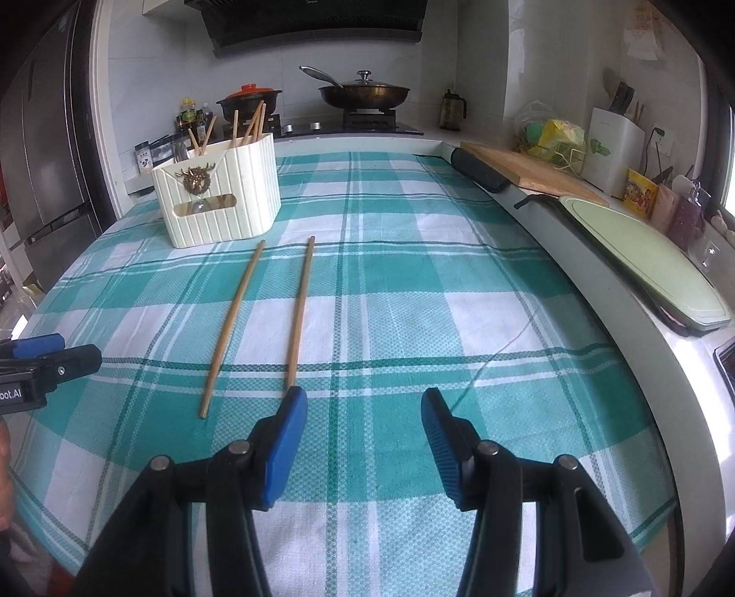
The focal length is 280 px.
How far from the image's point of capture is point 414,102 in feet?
3.265

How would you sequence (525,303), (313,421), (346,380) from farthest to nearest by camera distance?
(525,303)
(346,380)
(313,421)

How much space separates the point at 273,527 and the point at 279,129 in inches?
46.03

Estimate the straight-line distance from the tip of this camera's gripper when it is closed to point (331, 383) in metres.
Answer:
0.066

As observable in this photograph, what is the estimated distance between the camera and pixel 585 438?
142mm

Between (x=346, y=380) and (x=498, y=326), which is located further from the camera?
(x=498, y=326)

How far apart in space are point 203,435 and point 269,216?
292 mm

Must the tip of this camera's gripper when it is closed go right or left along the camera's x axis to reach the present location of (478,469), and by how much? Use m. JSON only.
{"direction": "right", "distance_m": 0.031}

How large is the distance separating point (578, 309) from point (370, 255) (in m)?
0.242

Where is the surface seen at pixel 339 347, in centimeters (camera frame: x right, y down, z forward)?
(-1.8, 2.3, 21.5)

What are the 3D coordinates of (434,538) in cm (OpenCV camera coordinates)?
(3.8, 11.8, 11.3)

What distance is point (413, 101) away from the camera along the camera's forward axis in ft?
3.252

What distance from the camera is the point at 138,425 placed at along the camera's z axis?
152 millimetres

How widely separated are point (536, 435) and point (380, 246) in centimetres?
25.3

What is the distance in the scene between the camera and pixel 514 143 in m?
0.696

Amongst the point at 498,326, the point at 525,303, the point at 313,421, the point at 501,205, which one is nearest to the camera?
the point at 313,421

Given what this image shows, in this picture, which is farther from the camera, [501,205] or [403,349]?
[501,205]

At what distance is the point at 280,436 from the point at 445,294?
0.215 m

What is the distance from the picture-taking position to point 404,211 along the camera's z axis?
39.4cm

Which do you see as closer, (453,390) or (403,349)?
(453,390)

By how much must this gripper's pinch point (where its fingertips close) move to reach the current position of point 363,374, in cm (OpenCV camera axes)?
(-0.1, 0.4, 6.6)

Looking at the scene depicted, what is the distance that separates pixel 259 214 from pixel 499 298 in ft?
0.985

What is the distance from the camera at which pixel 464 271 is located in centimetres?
28.6

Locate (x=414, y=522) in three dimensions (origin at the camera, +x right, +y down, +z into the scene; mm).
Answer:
(28, 111, 121)

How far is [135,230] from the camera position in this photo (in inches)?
16.17

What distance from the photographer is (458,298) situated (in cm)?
25.4

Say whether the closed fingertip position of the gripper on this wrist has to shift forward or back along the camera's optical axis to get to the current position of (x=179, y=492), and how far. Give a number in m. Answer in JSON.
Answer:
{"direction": "back", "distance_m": 0.075}
